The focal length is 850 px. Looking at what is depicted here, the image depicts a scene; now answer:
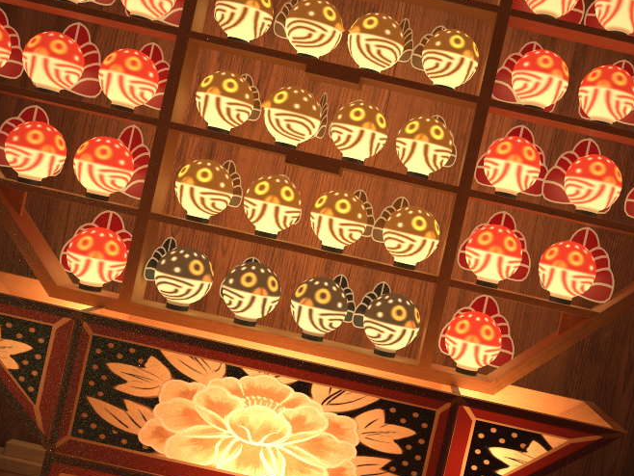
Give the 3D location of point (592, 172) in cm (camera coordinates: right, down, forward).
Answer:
(65, -15, 197)

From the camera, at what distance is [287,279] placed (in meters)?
2.68

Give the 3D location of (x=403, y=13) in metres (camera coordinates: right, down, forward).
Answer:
(0.27, -0.70, 2.64)

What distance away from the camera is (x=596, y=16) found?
80.3 inches

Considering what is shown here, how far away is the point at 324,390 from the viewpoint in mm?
1913

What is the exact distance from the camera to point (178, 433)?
6.38 ft

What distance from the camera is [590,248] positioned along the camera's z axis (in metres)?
2.07

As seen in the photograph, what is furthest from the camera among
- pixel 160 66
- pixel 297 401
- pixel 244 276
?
pixel 160 66

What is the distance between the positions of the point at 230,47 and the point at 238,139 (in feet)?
0.72

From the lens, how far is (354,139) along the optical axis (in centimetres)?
202

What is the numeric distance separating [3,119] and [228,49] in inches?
39.7

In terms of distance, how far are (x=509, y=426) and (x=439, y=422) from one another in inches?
6.1

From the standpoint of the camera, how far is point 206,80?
6.80 feet

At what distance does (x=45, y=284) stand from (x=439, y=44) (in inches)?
43.1

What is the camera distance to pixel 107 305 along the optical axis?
2086 mm

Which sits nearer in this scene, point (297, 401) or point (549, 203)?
point (297, 401)

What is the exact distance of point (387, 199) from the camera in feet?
8.68

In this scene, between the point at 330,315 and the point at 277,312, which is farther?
the point at 277,312

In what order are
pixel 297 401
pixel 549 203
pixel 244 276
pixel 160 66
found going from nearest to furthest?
pixel 297 401 → pixel 244 276 → pixel 160 66 → pixel 549 203

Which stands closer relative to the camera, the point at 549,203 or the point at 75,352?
the point at 75,352

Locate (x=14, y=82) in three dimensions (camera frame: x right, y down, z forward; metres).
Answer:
(-0.93, -0.48, 2.76)

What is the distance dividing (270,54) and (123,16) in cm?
36

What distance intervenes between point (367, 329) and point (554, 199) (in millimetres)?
569
